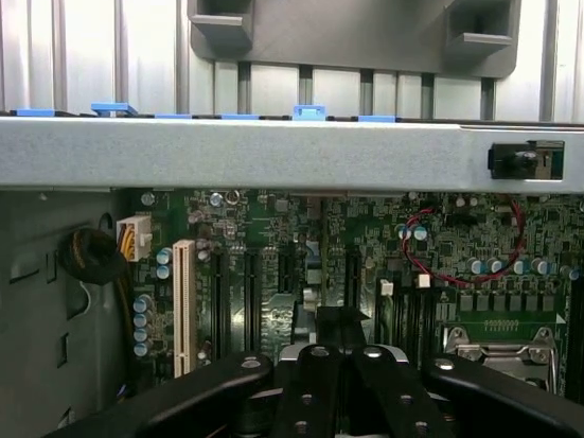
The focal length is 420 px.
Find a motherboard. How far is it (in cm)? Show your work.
Pixel: (470, 278)
Edge pixels: (134, 285), (570, 294)
Span in pixels = √((570 - 134)² + (294 - 285)²) = 436 px
Physical span ≈ 27.4 cm
Distance = focal length × physical span / span in pixels = 420 × 27.4 / 436 = 26.4 cm
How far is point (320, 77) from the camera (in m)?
0.273
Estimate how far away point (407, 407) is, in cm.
8.0
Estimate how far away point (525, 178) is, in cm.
10.7
